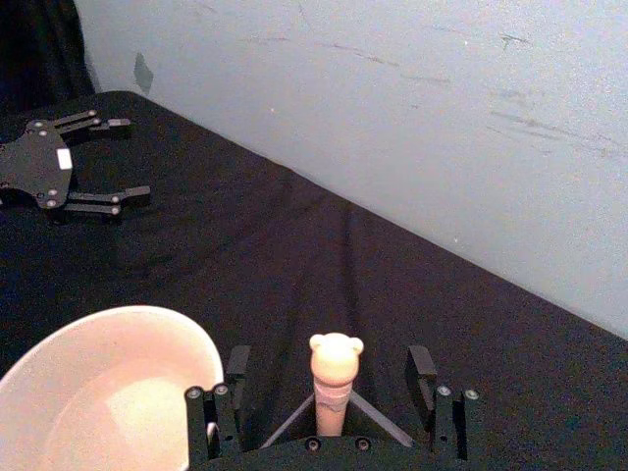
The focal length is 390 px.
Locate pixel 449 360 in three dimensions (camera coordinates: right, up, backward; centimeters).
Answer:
(11.8, -10.7, -32.9)

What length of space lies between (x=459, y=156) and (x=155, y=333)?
31.9 centimetres

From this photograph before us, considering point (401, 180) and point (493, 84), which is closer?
point (493, 84)

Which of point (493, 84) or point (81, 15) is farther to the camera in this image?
point (81, 15)

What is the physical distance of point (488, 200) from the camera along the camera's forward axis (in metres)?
0.388

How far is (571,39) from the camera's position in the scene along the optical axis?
11.16 inches

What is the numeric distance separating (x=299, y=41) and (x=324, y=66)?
42 mm

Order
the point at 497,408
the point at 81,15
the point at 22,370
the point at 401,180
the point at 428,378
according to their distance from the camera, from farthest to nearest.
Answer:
the point at 81,15 → the point at 401,180 → the point at 497,408 → the point at 22,370 → the point at 428,378

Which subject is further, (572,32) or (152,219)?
(152,219)

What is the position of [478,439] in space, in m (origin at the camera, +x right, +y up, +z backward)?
(0.051, -0.062, -0.116)

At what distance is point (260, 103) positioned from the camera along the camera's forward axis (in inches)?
21.06

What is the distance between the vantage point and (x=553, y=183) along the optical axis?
13.36 inches

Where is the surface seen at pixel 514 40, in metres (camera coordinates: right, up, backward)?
(0.162, 0.156, -0.306)

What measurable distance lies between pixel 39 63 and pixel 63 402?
2.502ft

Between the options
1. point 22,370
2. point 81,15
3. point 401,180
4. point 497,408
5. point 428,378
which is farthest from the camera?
point 81,15

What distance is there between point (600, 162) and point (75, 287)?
1.569 feet

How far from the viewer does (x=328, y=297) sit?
1.234 feet

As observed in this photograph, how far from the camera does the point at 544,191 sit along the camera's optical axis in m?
0.348

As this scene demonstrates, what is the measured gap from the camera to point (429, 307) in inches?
14.62

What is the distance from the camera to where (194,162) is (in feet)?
1.832

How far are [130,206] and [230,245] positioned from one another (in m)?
0.135

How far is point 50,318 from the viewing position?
1.122ft

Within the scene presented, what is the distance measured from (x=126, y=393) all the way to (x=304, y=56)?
387mm
